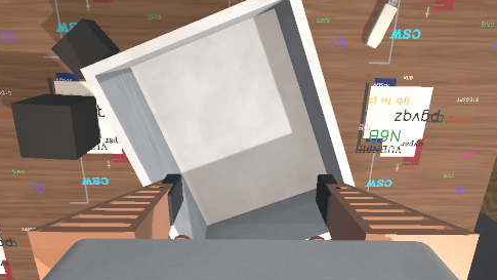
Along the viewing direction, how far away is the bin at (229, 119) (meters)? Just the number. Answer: 0.302
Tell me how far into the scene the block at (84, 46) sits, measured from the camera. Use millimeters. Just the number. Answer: 255
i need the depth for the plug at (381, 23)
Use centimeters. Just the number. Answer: 27.5
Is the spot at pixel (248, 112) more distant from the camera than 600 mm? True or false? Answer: False.
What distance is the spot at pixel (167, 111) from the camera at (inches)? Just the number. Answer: 11.7
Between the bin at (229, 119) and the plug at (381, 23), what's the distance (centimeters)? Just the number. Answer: 16.6
